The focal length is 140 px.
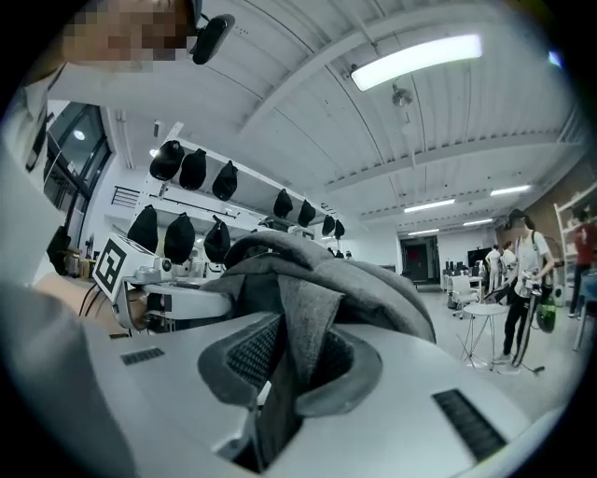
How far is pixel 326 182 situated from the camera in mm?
2748

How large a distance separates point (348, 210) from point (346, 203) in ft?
0.869

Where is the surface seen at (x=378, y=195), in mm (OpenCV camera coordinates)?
(1966, -1104, 3055)

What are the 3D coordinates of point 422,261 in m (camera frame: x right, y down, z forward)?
(4.819, 0.807, 4.352)

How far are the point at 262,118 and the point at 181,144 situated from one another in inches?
49.92

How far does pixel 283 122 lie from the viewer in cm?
147.9

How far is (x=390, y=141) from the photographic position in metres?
1.563

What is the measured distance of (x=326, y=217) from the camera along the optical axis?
5.360ft

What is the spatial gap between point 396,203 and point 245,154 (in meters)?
3.773

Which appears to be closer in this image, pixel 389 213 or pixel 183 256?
pixel 183 256

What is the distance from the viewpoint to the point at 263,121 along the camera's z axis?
1.445m

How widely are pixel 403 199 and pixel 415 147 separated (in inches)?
71.97

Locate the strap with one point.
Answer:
(303, 328)

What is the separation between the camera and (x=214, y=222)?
2.504ft

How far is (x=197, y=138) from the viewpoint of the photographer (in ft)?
4.905

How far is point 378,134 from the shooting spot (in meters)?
1.501

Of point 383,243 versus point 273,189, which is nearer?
point 273,189

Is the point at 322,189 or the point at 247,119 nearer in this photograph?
the point at 247,119
